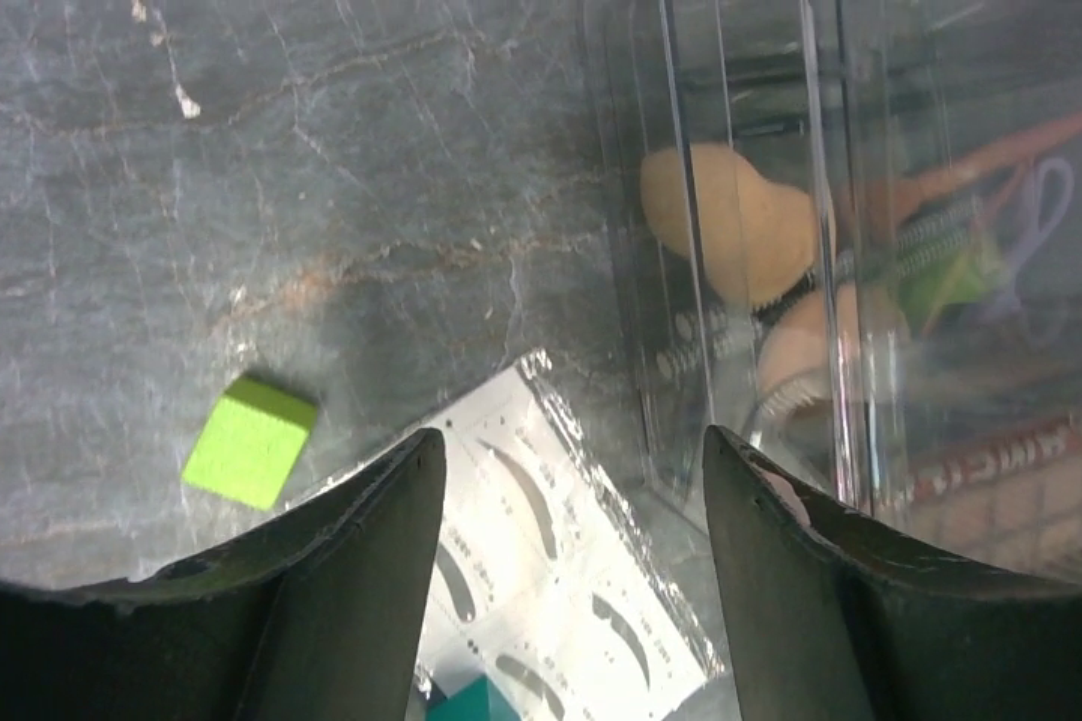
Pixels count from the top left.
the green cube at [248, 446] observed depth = 16.9 cm.
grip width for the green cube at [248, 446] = 2.3 cm.
